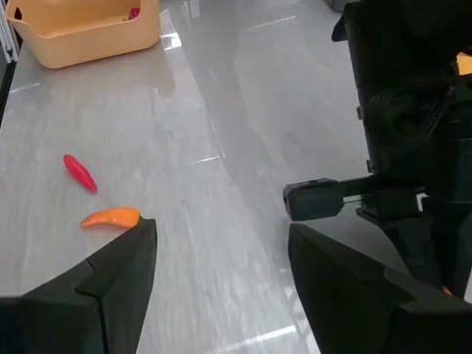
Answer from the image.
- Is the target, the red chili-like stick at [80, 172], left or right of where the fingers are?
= left
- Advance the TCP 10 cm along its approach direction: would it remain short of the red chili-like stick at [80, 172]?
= yes
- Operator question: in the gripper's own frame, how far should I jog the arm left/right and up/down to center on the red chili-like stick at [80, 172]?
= 12.7 cm left, 4.8 cm down
